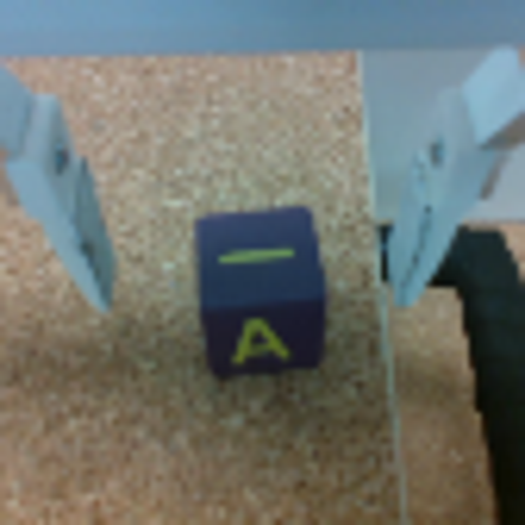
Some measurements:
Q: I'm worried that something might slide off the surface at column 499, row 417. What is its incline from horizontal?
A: 50 degrees
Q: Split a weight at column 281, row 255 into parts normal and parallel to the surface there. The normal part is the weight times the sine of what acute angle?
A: 88 degrees
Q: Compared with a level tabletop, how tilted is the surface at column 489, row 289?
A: 24 degrees
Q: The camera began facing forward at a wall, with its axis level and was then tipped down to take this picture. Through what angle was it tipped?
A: 50 degrees
